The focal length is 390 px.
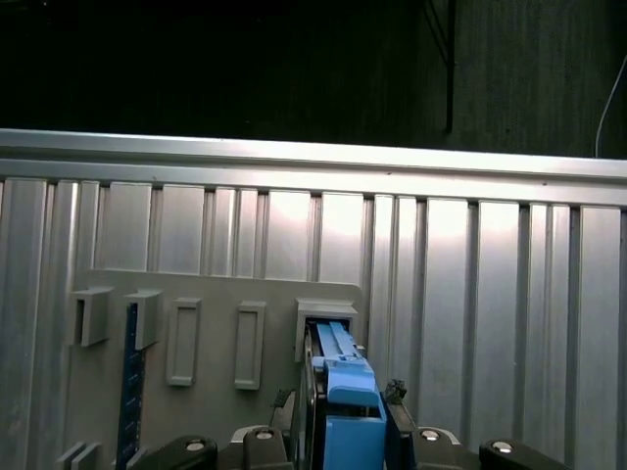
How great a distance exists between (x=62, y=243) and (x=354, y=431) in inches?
10.31

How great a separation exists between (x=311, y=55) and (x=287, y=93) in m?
0.135

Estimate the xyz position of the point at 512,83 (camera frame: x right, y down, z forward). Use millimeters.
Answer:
(592, -463, 1142)

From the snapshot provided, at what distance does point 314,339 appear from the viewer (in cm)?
22.5

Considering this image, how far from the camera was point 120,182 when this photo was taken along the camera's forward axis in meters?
0.289

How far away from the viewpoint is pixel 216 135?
1.128 m

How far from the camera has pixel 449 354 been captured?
0.948 ft

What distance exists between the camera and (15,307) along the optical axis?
28.3 centimetres

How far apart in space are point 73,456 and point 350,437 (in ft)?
0.774

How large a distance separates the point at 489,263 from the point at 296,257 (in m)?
0.146

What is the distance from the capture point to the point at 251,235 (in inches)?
11.38

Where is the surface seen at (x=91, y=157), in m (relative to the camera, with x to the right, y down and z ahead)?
(-0.167, -0.062, 0.289)

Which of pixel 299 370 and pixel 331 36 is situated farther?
pixel 331 36

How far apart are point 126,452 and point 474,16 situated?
1352 mm

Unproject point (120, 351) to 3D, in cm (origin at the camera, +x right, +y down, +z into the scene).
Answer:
(-13.9, 8.0, 27.7)

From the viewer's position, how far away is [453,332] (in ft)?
0.951

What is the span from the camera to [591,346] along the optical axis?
291 millimetres

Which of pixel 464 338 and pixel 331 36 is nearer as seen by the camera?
pixel 464 338

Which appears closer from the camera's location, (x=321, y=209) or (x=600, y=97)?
(x=321, y=209)

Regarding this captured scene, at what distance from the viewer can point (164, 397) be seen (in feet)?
0.902

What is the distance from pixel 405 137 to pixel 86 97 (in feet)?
3.091
